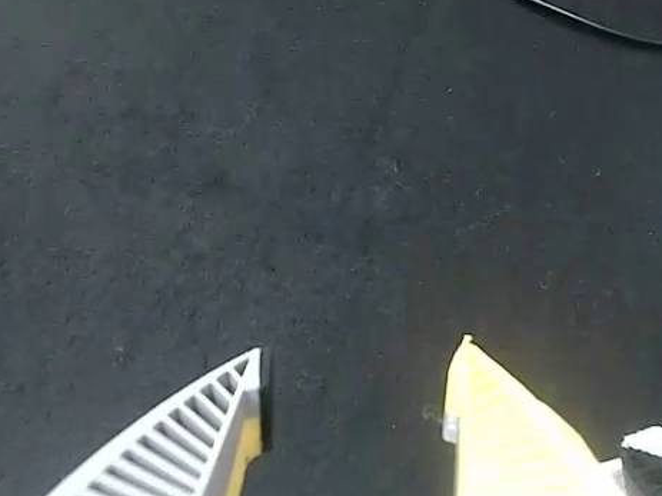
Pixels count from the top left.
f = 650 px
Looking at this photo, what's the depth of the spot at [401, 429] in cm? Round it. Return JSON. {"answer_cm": 21}
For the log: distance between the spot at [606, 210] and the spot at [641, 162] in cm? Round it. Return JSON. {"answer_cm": 3}
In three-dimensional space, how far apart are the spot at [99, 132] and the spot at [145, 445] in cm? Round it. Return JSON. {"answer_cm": 19}
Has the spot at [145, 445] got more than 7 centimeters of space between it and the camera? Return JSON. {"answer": true}
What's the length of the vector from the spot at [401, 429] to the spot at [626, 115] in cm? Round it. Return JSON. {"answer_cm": 15}
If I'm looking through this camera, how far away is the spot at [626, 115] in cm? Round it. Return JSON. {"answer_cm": 26}
